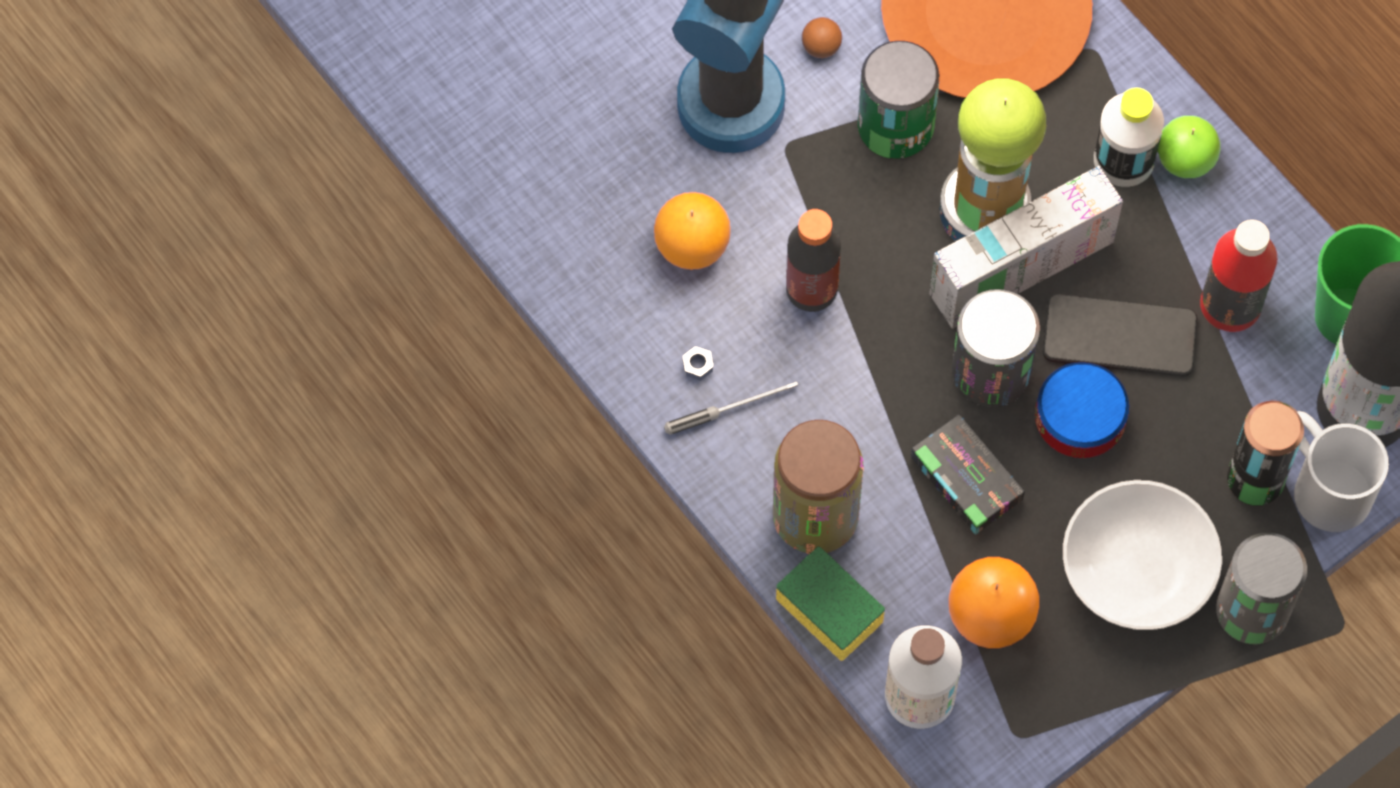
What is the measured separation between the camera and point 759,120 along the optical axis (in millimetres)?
3518

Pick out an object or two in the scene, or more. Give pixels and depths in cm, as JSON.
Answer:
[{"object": "bottle", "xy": [1129, 138], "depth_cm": 344.5}, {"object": "box", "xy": [967, 474], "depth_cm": 339.1}]

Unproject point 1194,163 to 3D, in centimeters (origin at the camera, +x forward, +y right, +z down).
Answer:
(348.8, 46.8, -21.8)

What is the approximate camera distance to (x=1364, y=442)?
11.005ft

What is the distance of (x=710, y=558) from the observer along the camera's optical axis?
4080mm

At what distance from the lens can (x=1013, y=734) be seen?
3319 millimetres

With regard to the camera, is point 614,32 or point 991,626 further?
point 614,32

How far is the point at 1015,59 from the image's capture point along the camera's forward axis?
357.5 cm

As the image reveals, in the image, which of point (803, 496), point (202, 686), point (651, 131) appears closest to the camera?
point (803, 496)

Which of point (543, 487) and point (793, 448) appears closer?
point (793, 448)

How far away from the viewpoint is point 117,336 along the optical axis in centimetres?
418.7

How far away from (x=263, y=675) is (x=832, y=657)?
0.910 m

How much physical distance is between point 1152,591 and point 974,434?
0.218 m

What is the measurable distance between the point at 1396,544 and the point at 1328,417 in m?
0.716

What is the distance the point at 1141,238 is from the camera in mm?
3506

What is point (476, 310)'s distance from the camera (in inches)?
165.20

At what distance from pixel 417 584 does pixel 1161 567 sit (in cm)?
101.3

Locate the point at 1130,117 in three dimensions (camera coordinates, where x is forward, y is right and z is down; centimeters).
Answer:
(342.5, 40.0, -25.7)
